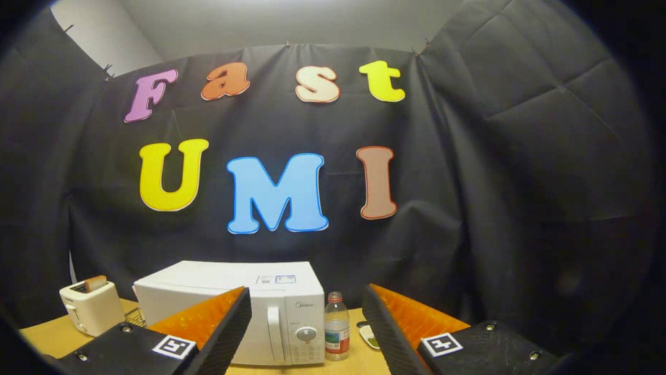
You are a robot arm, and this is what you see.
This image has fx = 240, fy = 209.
> What's the z-distance of the microwave at (268, 320) from the camera?
Roughly 344 mm
> For this image, determine the depth of pixel (409, 61).
Roughly 959 mm
> Tell me how far into the scene pixel (196, 243) sits, measured from the camera.
Roughly 713 mm
> Tell me the distance between the camera and pixel (365, 147).
Roughly 850 mm
